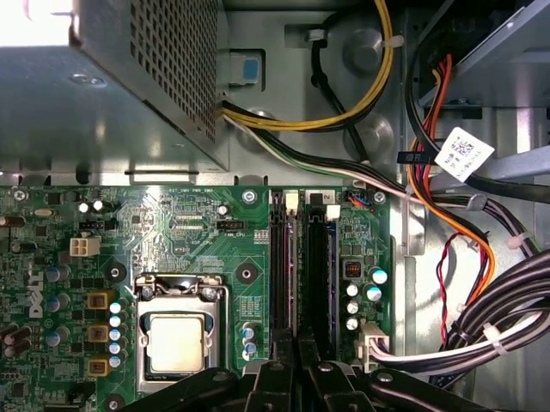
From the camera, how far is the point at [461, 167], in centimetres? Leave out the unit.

12

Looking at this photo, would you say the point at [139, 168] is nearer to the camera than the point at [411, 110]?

No

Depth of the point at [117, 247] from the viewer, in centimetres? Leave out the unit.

19

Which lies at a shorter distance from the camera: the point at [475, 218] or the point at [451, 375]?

point at [451, 375]

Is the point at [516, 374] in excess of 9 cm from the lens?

Yes

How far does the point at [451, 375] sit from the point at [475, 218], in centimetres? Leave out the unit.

10

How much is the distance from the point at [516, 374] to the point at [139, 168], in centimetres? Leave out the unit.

25

